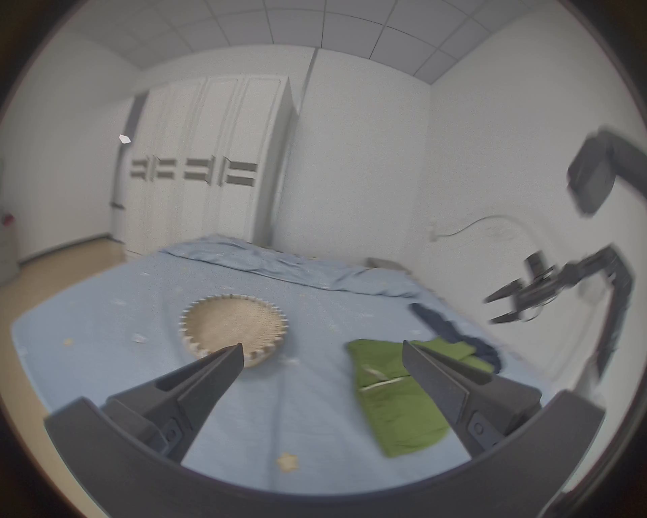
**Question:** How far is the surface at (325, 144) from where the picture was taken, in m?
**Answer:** 1.684

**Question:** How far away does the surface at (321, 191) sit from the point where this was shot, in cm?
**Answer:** 181.3

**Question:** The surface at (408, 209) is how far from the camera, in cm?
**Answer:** 192.3

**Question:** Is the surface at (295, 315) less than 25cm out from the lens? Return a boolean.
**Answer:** False

